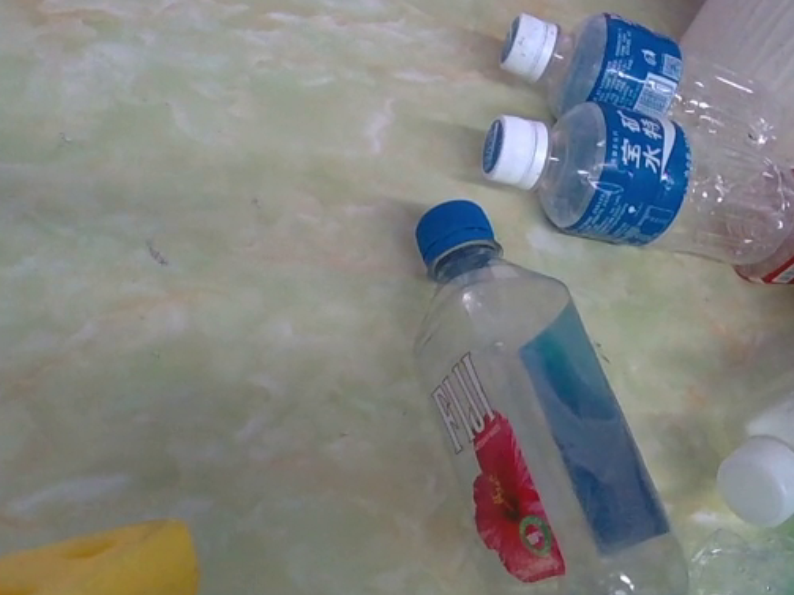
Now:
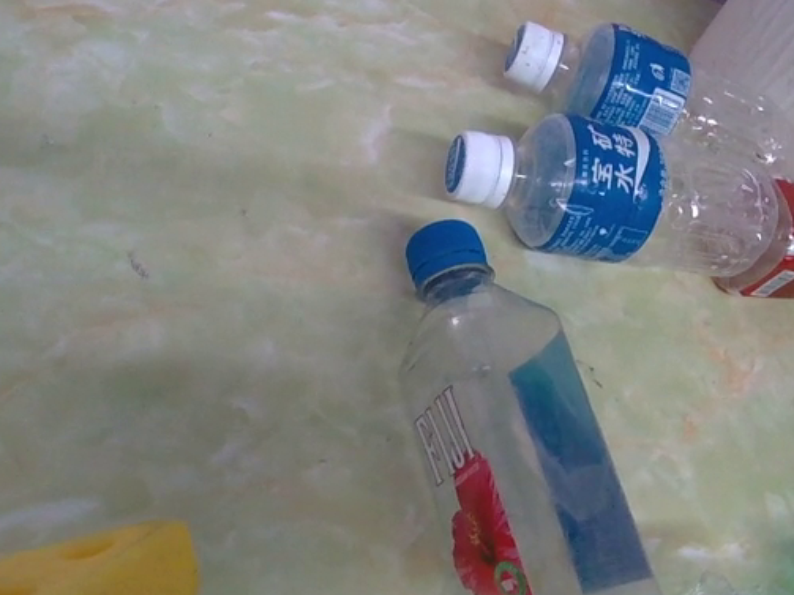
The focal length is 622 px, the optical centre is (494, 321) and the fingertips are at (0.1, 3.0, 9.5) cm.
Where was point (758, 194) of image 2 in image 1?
[779, 181]
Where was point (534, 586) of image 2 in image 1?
[559, 537]
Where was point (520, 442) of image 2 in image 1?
[538, 406]
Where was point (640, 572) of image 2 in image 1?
[658, 524]
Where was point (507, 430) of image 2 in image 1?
[525, 394]
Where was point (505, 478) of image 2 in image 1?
[526, 437]
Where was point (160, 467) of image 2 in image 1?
[188, 444]
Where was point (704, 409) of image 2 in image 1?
[710, 382]
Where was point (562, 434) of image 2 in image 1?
[579, 401]
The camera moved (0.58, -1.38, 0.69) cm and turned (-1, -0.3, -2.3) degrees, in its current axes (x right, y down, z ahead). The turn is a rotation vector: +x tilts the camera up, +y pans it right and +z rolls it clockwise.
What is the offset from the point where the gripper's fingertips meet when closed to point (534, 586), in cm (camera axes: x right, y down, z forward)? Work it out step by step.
Same point in image 1: (559, 537)
Lens distortion: small
With the camera's turn undone = (559, 537) rotated by (1, 0.3, 2.3) degrees = (553, 527)
Disparity in y = 527 - 586 = -59 px
Pixels from centre = 527 - 321 = 206 px
Depth = (focal length × move down - pixels from centre × move ahead) / disparity = (622 × (-1.38) - 206 × 0.69) / (-59) = (-858.36 - 142.14) / (-59) = -1000.5 / (-59) = 17.0 cm
Right of the camera = (x - centre x) × depth / focal length = (534 - 494) × 17.0 / 622 = 1.1 cm
Down from the camera = (y - centre y) × depth / focal length = (586 - 321) × 17.0 / 622 = 7.2 cm
From the fingertips = (right, down, depth) - fingertips = (1.1, 7.2, 17.0) - (0.1, 3.0, 9.5) = (1.0, 4.2, 7.5) cm
Between the fingers? no
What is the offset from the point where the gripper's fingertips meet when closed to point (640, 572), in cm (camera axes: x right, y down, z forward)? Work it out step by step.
Same point in image 1: (658, 524)
Lens distortion: small
With the camera's turn undone = (658, 524) rotated by (1, 0.3, 2.3) degrees = (653, 519)
Disparity in y = 519 - 572 = -53 px
Pixels from centre = 519 - 321 = 198 px
Depth = (focal length × move down - pixels from centre × move ahead) / disparity = (622 × (-1.38) - 198 × 0.69) / (-53) = (-858.36 - 136.62) / (-53) = -994.98 / (-53) = 18.8 cm
Right of the camera = (x - centre x) × depth / focal length = (640 - 494) × 18.8 / 622 = 4.4 cm
Down from the camera = (y - centre y) × depth / focal length = (572 - 321) × 18.8 / 622 = 7.6 cm
From the fingertips = (right, down, depth) - fingertips = (4.4, 7.6, 18.8) - (0.1, 3.0, 9.5) = (4.3, 4.6, 9.3) cm
Between the fingers? no
